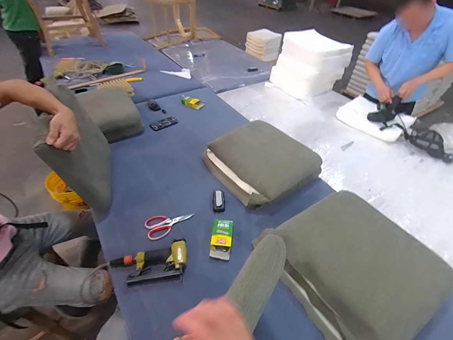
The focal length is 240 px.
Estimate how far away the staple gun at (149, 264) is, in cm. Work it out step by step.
Edge pixels: (108, 265), (185, 241)
True size parallel to the image plane ≈ 27.9 cm
Size in the image = √((185 − 108)² + (265 − 241)²) = 81 px
Distance from the camera = focal length × true size / size in the image = 240 × 27.9 / 81 = 82.7 cm
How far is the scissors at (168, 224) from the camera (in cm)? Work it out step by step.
Edge pixels: (145, 227), (194, 214)
True size parallel to the image plane ≈ 20.2 cm
Size in the image = √((194 − 145)² + (227 − 214)²) = 51 px
Distance from the camera = focal length × true size / size in the image = 240 × 20.2 / 51 = 95.1 cm
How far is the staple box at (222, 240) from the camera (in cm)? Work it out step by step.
Edge pixels: (224, 219), (218, 259)
True size parallel to the image plane ≈ 15.2 cm
Size in the image = √((224 − 218)² + (259 − 219)²) = 40 px
Distance from the camera = focal length × true size / size in the image = 240 × 15.2 / 40 = 91.2 cm
